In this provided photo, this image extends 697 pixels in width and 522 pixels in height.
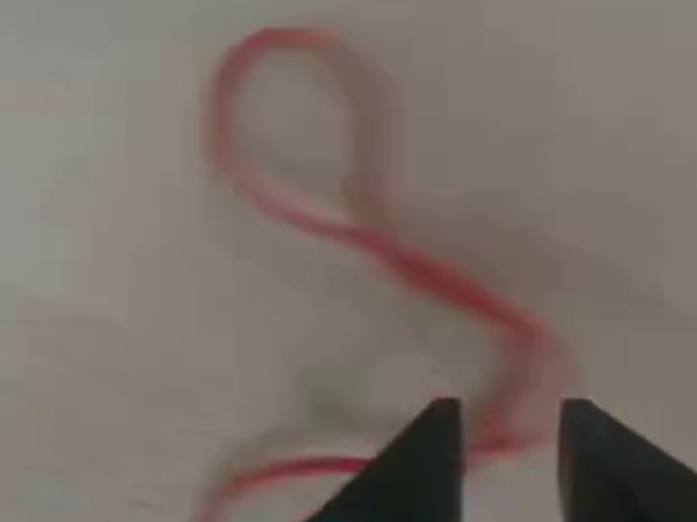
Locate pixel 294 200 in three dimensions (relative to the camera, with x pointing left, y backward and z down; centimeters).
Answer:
(0.8, -12.2, -1.0)

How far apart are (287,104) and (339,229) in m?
0.022

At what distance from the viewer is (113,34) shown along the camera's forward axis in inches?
4.59

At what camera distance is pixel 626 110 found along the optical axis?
4.57 inches

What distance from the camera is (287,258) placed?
0.410ft

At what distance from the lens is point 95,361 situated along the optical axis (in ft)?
0.429

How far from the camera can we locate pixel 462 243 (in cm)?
12.3

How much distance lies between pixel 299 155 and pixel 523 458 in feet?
0.226

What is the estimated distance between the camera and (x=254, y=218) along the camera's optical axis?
12.3cm

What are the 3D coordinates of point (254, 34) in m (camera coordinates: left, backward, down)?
(0.014, -0.116, -0.034)

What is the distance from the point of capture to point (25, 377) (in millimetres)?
132

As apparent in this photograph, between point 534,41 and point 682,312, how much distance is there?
55 millimetres

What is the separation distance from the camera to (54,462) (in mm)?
136

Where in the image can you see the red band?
(406,263)

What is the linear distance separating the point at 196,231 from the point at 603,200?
0.068 meters
